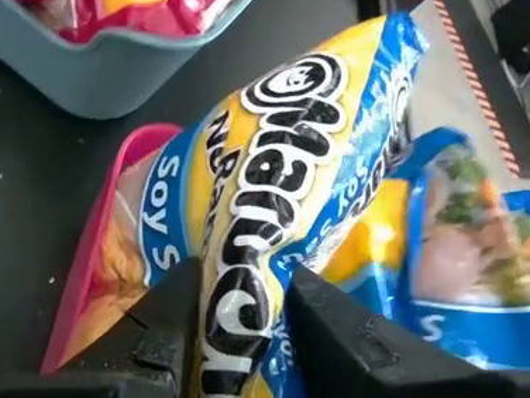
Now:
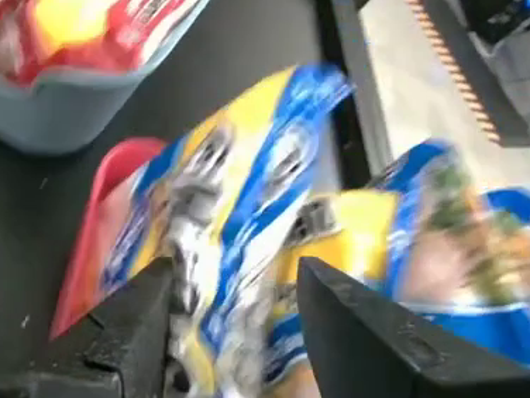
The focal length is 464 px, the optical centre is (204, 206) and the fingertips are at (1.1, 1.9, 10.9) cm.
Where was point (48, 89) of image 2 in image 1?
[109, 44]
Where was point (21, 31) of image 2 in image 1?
out of view
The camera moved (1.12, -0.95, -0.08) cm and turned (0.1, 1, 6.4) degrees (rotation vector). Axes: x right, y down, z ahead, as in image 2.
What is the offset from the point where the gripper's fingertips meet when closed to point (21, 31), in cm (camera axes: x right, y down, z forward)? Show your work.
Match in image 1: out of view, so can't triangulate
Depth by eye ≈ 17.3 cm
Right of the camera = (x - centre x) × depth / focal length = (21 - 204) × 17.3 / 464 = -6.8 cm
Down from the camera = (y - centre y) × depth / focal length = (31 - 206) × 17.3 / 464 = -6.5 cm
Offset = (right, down, depth) - fingertips = (-6.8, -6.5, 17.3) - (1.1, 1.9, 10.9) = (-7.9, -8.4, 6.4) cm
Would the fingertips close on that exact spot? no
